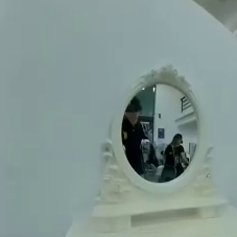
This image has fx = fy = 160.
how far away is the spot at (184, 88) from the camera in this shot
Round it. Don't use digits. Ninety-one centimetres
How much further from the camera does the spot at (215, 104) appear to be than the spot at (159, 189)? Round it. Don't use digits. Thirteen centimetres
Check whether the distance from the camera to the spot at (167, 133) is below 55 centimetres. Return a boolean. False
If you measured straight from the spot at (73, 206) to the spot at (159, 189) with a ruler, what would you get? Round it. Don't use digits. Forty-nine centimetres
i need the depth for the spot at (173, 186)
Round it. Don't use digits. Eighty-one centimetres
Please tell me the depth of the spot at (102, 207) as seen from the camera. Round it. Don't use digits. Eighty centimetres
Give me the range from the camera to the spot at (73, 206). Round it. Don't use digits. Eighty-three centimetres
